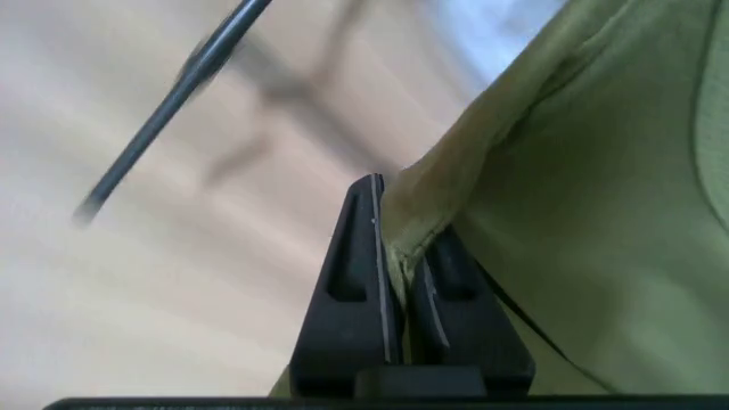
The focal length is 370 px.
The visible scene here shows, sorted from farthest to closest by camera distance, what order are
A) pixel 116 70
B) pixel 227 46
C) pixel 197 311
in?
pixel 197 311 > pixel 116 70 > pixel 227 46

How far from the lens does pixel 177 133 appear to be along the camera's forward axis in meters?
0.635

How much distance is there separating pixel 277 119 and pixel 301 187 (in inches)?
7.08

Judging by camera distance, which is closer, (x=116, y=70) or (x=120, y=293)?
(x=116, y=70)

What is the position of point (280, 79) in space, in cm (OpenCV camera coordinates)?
(-13.1, -20.9, 64.2)

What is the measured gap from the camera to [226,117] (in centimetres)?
67.2

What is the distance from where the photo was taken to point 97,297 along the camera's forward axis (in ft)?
2.624

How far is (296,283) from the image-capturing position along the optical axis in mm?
934

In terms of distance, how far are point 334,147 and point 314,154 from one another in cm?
4.1

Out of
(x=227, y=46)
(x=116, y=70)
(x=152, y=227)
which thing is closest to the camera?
(x=227, y=46)

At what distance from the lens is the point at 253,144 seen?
28.14 inches

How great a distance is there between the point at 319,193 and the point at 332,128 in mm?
159

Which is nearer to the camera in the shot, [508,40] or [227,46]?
[227,46]

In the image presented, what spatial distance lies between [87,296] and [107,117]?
0.440 m

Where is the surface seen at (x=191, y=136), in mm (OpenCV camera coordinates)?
(-287, -113, 650)

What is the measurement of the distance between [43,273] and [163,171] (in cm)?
34.5

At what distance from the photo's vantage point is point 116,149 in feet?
2.051

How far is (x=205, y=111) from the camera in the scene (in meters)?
0.651

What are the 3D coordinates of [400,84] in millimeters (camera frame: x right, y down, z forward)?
(78, -213, 687)

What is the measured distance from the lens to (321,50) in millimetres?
651

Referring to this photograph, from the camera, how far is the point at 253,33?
604 mm

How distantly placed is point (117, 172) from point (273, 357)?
76.0cm
